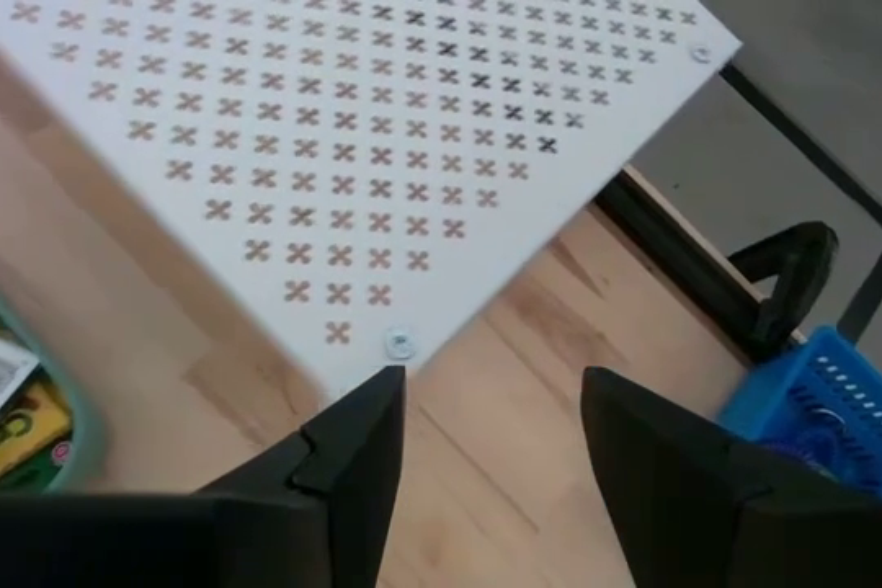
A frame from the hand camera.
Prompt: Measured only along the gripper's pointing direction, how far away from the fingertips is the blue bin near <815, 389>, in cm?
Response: around 18.2 cm

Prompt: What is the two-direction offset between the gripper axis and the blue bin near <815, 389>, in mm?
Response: 211 mm right, 107 mm down

